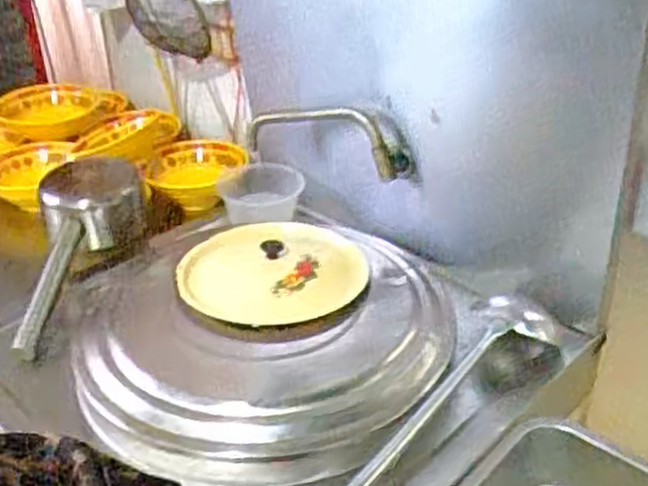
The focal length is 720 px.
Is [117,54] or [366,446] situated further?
[117,54]

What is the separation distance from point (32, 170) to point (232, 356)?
2.553ft

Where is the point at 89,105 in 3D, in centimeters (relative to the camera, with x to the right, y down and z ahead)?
(-47.4, -27.9, 145.2)

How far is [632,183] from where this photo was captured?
2.895 ft

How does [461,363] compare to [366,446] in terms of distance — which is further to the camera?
[461,363]

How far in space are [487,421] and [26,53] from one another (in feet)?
4.263

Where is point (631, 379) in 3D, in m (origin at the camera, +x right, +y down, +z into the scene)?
(0.411, 0.183, 0.957)

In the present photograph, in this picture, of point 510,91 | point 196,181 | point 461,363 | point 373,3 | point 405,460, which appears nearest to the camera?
point 405,460

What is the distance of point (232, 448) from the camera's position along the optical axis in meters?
0.743

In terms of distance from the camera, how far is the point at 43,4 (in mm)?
1935

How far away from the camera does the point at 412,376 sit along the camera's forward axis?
0.829m

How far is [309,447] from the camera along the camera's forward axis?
753 millimetres

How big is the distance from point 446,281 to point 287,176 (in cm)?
32.3

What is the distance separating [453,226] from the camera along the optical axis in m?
1.126

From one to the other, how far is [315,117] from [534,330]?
0.443 metres

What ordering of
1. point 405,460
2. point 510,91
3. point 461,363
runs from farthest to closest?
point 510,91 > point 461,363 > point 405,460

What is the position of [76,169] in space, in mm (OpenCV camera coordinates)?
(-399, -118, 1160)

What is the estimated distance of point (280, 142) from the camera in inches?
45.84

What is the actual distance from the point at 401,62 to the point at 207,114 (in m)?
0.462

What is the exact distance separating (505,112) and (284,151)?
358mm

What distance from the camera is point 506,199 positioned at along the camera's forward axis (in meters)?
1.111

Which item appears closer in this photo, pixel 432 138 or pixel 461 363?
pixel 461 363

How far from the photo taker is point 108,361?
2.903ft
